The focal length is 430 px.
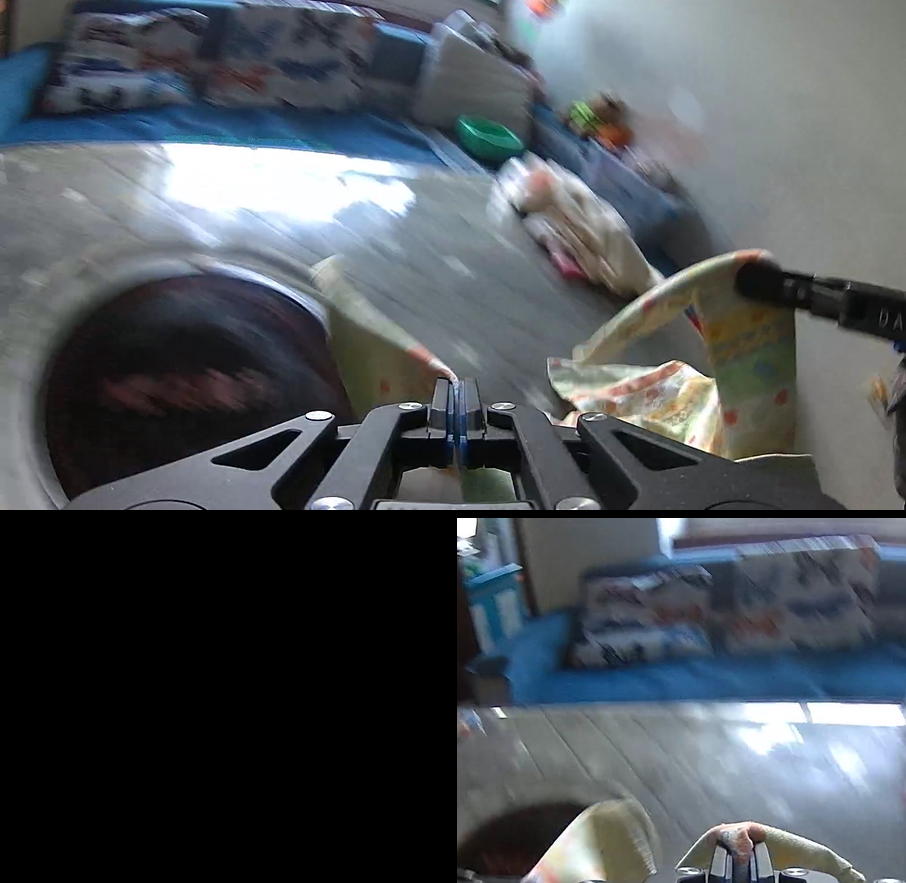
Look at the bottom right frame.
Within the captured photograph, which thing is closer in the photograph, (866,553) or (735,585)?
(866,553)

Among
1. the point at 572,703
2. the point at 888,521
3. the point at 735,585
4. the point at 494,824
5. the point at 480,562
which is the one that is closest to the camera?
the point at 494,824

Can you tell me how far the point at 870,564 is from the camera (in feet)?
5.210

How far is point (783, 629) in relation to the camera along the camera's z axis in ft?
5.618

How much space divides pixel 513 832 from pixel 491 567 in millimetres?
4001

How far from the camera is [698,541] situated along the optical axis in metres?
2.114

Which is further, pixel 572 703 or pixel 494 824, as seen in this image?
pixel 572 703

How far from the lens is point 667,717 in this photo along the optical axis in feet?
2.096

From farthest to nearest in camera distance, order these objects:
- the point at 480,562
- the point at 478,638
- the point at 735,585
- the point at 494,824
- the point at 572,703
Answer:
the point at 480,562, the point at 478,638, the point at 735,585, the point at 572,703, the point at 494,824

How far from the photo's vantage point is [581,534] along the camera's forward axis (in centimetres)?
205.0

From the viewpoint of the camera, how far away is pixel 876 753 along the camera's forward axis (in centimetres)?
48.1

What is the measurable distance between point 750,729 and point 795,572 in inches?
50.96

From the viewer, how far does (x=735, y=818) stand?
0.424 m

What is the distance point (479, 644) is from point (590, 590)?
1286 millimetres

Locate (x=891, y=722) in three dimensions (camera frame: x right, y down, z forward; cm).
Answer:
(28.5, 2.5, 53.8)

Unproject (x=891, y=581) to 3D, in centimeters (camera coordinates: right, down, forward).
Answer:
(87.2, -53.3, 163.4)

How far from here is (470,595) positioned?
2.963 metres

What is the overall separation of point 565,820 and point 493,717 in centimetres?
37.4

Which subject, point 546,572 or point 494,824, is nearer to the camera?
point 494,824

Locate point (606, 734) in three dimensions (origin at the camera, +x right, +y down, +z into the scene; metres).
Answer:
(-0.110, 0.048, 0.623)

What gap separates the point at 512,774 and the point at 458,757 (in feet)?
0.484

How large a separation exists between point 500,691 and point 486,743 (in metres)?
0.922

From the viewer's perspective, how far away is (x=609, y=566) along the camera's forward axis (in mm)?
2064
